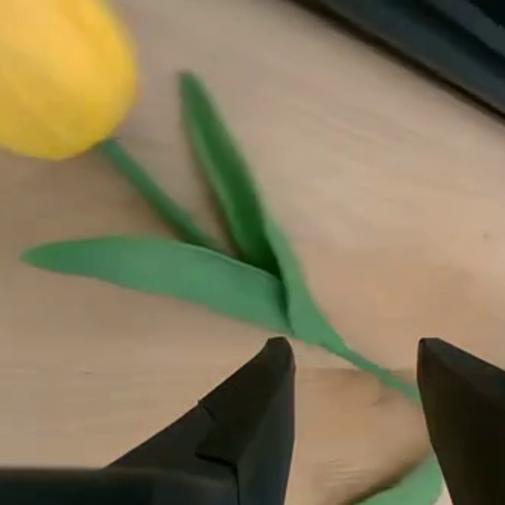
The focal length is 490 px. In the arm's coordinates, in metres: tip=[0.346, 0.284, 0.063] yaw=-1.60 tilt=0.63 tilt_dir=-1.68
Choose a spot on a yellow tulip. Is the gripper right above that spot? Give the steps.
Yellow tulip: at (15, 69)
Going straight down, the gripper lands at: (229, 280)
Offset right in the image: about -0.050 m
Offset up in the image: about 0.061 m
Image right, in the arm's axes = (cos(yaw), sin(yaw)) = (cos(-1.60), sin(-1.60)) = (-0.029, -1.000)
Image up, in the arm's axes = (-sin(yaw), cos(yaw)) = (1.000, -0.029)
Move = offset right * image right + offset up * image up = -0.050 * (-0.029, -1.000) + 0.061 * (1.000, -0.029) = (0.062, 0.048) m
Target = tip + move = (0.346, 0.284) + (0.062, 0.048) = (0.408, 0.332) m
Length of the move = sqrt(0.062^2 + 0.048^2) = 0.078 m
Lined up (within 0.02 m)? 0.078 >= 0.02, so no
